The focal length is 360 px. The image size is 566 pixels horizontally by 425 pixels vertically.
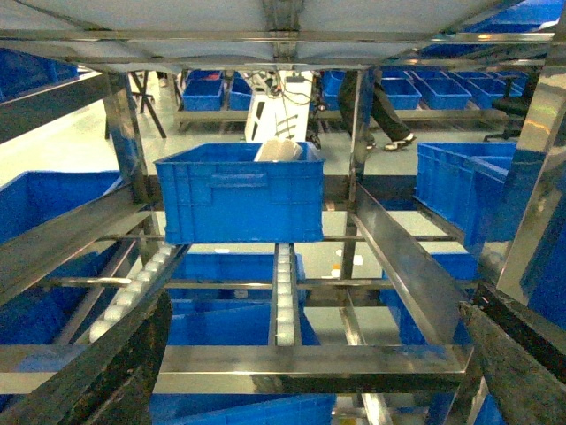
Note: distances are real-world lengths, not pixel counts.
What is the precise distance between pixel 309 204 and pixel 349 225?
41.0 centimetres

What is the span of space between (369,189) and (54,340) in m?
0.892

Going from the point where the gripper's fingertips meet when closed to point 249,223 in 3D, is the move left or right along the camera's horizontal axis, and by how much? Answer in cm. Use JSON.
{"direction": "left", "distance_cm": 8.9}

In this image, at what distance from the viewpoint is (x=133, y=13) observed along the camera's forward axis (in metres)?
0.367

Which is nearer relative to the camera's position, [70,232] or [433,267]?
[433,267]

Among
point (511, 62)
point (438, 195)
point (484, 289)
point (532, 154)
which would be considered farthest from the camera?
point (438, 195)

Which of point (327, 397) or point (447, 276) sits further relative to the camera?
point (327, 397)

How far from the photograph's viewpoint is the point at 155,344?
0.088 m

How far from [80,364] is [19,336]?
78.2cm

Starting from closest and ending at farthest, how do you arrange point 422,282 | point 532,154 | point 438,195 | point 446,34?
point 532,154, point 446,34, point 422,282, point 438,195

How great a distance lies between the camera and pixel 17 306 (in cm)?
58.1

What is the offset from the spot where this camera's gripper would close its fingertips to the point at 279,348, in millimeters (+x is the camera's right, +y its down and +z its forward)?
(-24, 131, 330)

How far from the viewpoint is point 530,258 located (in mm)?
322

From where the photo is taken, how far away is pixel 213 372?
39.7 cm

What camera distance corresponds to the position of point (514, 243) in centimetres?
31.5

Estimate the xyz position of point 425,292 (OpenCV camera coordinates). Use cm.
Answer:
(20.6, 11.2, 55.2)

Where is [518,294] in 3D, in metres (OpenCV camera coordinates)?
(0.218, 0.071, 0.343)

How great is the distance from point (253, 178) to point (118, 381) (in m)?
0.596

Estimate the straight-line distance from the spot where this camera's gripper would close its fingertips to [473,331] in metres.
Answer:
0.044

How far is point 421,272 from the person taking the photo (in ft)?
1.881

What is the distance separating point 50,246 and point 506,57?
3.123 ft

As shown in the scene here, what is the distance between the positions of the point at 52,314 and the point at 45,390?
850mm

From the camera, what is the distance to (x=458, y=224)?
78.7 cm

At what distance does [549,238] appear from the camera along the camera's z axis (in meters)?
0.312

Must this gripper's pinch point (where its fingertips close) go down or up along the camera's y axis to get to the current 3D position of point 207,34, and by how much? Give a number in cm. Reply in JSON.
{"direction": "up", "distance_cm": 25.4}

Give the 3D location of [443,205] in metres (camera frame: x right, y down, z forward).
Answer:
(0.370, -0.035, 0.876)
